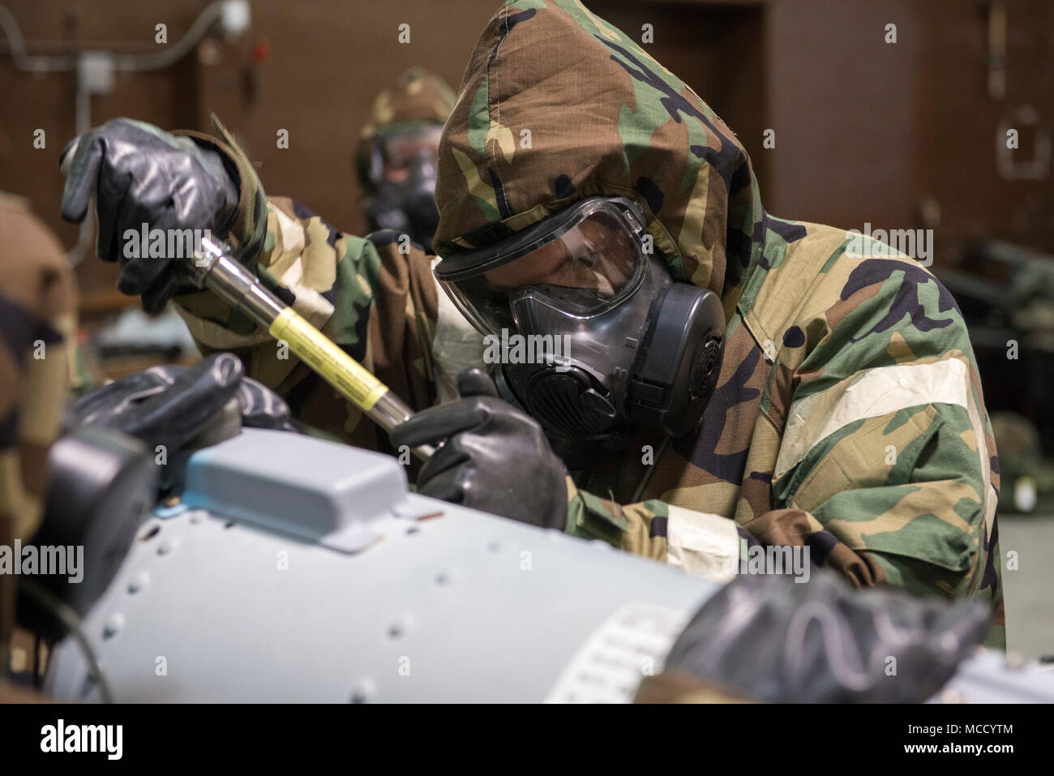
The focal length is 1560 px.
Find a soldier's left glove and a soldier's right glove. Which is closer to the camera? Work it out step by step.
Soldier's left glove: pixel (185, 404), depth ≈ 100.4 cm
Soldier's right glove: pixel (818, 642), depth ≈ 84.0 cm
Depths: 84.0 < 100.4
Answer: soldier's right glove
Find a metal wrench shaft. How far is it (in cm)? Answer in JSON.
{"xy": [299, 339], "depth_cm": 131.6}
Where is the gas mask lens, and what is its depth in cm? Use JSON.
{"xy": [558, 269], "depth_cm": 136.3}
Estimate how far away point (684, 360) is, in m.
1.309
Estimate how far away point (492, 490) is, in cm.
112.9
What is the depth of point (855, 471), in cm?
123.7
